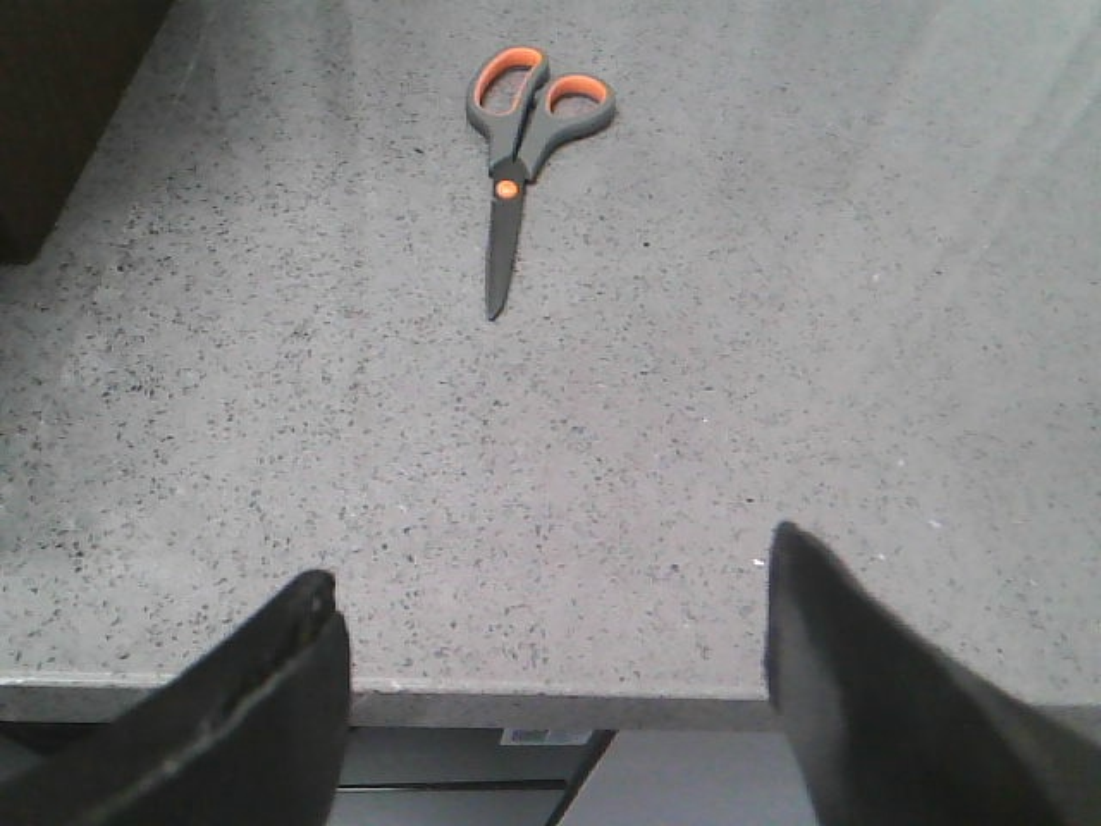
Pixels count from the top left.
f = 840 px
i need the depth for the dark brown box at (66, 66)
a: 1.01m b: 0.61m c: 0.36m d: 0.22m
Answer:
c
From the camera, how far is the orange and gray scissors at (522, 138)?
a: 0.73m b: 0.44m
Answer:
b
